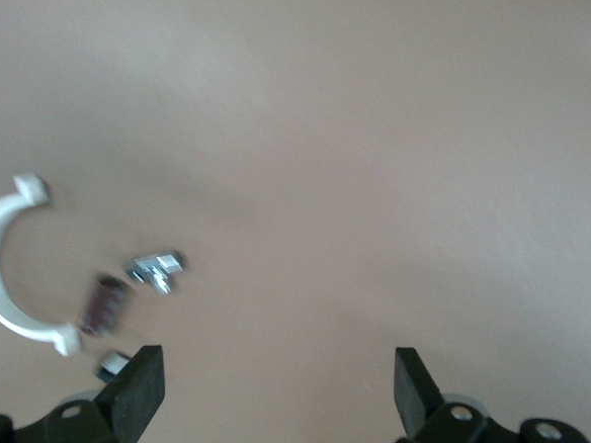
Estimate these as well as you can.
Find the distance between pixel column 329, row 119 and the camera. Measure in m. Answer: 0.403 meters
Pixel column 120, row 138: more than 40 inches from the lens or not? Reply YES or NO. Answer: NO
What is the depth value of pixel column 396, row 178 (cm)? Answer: 40.4 centimeters
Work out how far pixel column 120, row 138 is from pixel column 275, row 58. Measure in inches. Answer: 7.4 inches
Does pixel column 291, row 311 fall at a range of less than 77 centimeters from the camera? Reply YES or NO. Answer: YES
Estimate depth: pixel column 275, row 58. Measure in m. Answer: 0.401 meters
